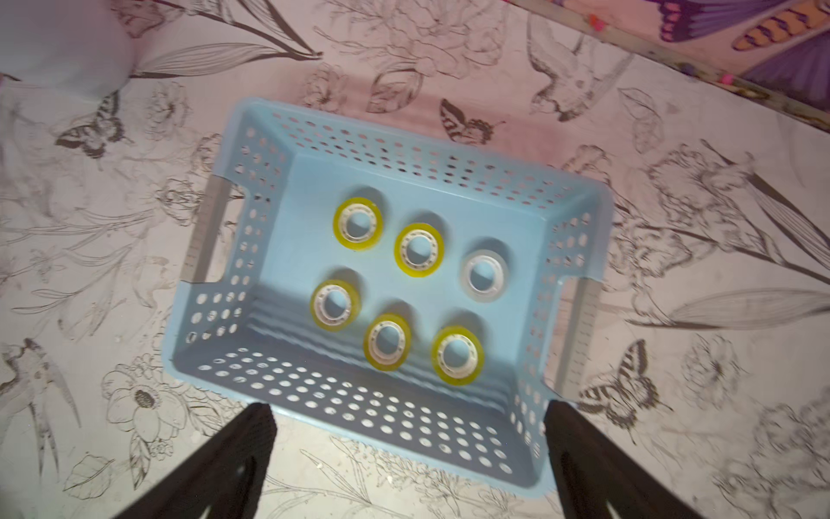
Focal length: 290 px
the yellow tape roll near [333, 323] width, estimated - 47 millimeters
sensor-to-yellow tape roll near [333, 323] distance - 283 millimeters
